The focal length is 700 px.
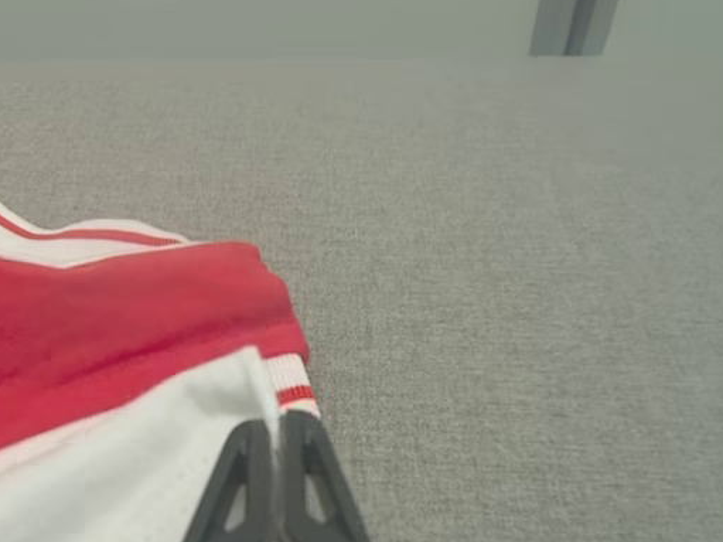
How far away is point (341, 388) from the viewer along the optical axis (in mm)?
168

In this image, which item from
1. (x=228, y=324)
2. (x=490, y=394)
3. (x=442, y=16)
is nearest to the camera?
(x=228, y=324)

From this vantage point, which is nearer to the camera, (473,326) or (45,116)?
(473,326)

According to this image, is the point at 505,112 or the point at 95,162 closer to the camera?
the point at 95,162

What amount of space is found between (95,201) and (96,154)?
0.112 feet

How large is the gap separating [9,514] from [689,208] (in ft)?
0.739

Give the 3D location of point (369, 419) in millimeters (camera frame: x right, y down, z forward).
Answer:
(2, 35, 163)

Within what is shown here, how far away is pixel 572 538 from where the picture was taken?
146 mm

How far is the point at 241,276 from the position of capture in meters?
0.149

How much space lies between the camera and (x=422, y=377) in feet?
0.573

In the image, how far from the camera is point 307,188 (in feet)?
0.786

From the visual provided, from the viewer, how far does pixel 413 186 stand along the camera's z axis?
0.246 m

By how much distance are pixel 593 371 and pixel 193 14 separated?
1.736 ft

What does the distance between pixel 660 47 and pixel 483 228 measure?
509 mm

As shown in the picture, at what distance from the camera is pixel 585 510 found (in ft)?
0.497

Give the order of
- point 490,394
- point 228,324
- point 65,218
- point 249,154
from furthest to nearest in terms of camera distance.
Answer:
point 249,154 → point 65,218 → point 490,394 → point 228,324

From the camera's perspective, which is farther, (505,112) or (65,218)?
(505,112)

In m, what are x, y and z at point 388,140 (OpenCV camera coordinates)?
(0.009, -0.049, 0.272)

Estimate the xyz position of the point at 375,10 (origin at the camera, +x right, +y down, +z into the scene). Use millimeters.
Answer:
(10, -220, 613)

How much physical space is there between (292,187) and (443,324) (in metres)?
0.079

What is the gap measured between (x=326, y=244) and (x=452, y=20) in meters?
0.464

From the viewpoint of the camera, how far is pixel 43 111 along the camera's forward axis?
0.920ft

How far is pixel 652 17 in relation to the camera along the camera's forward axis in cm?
63.5
